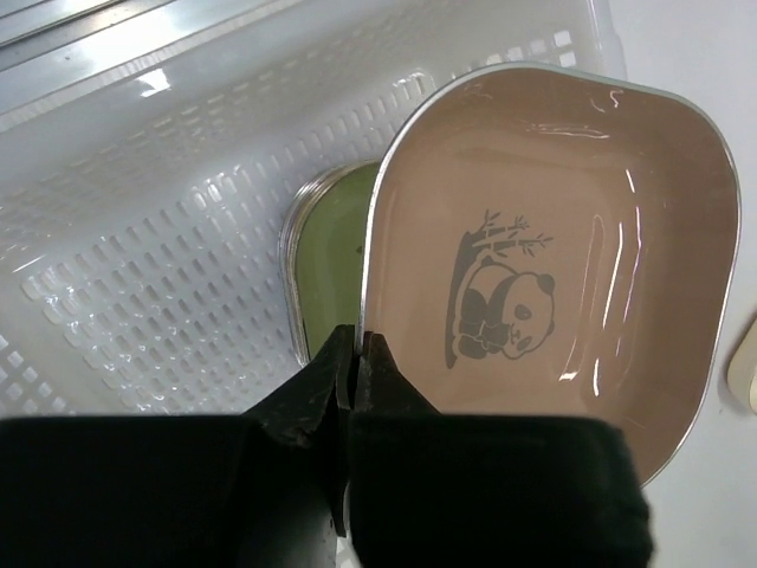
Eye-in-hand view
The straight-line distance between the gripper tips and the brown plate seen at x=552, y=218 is 99 mm.
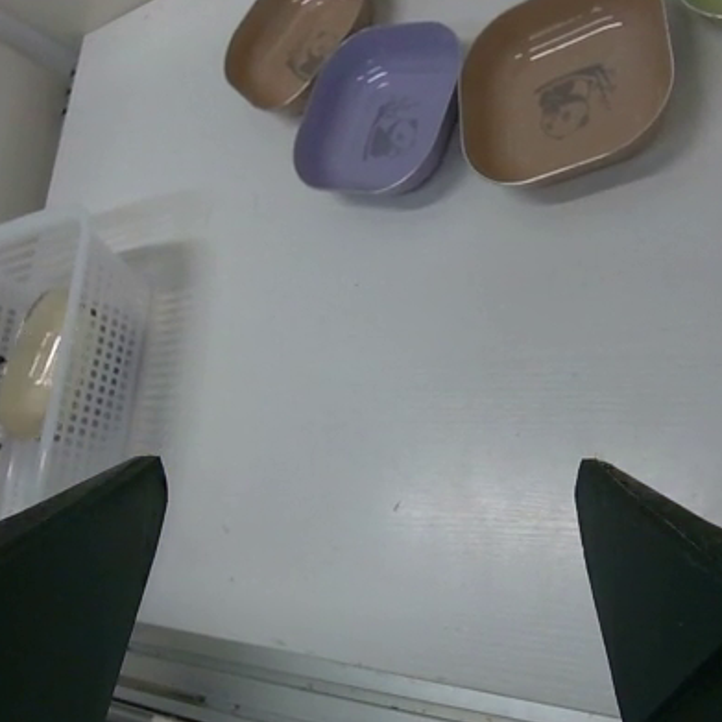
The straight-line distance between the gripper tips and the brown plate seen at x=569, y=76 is 445 mm.
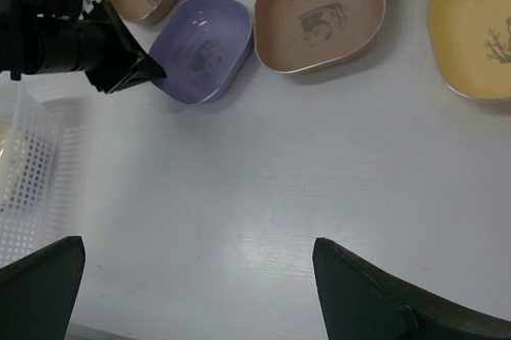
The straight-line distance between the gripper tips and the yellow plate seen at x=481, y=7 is 400 mm.
